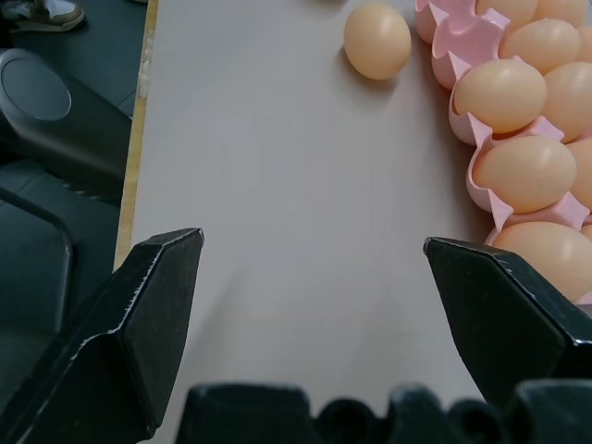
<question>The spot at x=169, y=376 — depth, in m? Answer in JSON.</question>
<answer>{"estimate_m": 0.074}</answer>
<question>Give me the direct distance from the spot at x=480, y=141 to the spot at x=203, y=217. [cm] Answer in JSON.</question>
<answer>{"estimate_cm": 14.9}</answer>
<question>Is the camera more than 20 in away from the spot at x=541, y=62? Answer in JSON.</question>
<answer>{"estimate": false}</answer>
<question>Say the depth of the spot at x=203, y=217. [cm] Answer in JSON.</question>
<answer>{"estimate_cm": 17.7}</answer>
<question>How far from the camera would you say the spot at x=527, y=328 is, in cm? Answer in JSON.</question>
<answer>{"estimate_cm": 6.3}</answer>
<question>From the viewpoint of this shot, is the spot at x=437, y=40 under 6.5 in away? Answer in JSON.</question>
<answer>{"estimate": false}</answer>
